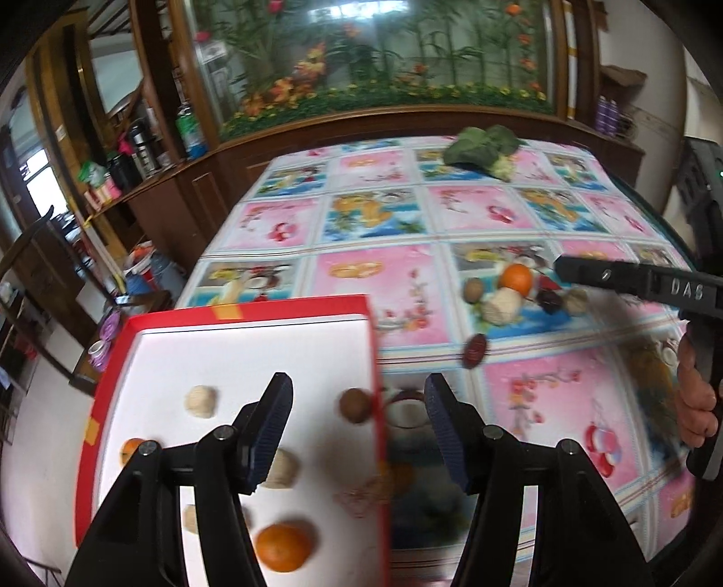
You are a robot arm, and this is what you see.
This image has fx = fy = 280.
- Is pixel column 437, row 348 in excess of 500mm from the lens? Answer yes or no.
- no
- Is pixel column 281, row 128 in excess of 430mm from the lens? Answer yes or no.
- yes
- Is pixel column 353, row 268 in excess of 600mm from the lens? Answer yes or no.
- no
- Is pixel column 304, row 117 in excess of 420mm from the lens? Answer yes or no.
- yes
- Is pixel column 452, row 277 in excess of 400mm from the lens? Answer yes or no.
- no
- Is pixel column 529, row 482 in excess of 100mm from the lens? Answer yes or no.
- no
